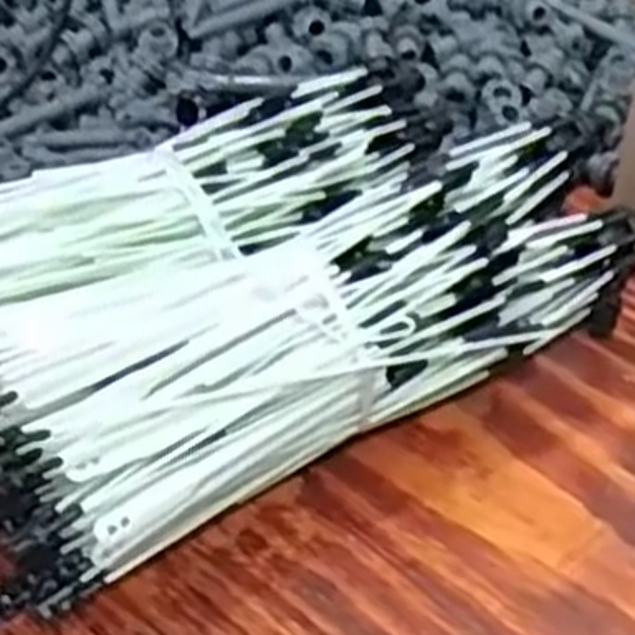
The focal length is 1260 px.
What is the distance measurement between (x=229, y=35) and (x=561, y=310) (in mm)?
344

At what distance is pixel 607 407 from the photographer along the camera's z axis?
62.7 cm

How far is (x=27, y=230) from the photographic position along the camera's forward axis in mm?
604

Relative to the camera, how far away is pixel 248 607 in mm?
531

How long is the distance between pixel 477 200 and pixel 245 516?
177 mm

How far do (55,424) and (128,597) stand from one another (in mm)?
101

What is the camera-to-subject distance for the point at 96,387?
1.631 feet

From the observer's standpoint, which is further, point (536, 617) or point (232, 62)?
point (232, 62)

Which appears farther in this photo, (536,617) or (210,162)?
(210,162)

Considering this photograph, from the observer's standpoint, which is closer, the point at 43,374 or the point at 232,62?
the point at 43,374

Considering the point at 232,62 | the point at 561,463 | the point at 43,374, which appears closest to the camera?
the point at 43,374

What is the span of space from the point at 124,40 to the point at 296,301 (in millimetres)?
386

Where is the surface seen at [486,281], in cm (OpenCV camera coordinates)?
(7.5, -1.5, 56.1)

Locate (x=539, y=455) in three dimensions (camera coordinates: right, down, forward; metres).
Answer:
(0.107, 0.067, 0.602)

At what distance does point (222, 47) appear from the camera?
822mm

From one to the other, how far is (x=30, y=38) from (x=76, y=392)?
0.453 meters

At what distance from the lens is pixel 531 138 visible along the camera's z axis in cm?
59.0

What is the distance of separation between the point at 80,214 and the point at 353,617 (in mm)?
238

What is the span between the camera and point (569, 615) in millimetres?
523

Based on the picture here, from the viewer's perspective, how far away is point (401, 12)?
0.832 m

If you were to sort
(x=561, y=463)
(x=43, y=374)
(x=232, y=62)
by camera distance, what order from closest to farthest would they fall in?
(x=43, y=374), (x=561, y=463), (x=232, y=62)

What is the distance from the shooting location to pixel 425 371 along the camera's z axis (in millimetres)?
561

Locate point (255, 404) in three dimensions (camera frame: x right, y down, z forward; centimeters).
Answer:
(-2.5, 3.6, 50.9)
